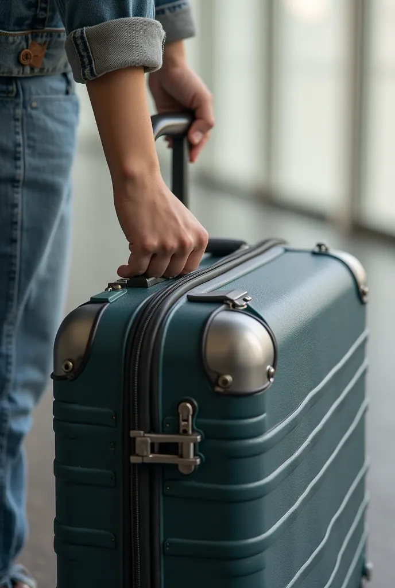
### I need the width of the metal latch @ 181,440.
8 cm.

### How long is the rolled sleeve cuff @ 115,47, measured along its longest visible side?
11 cm.

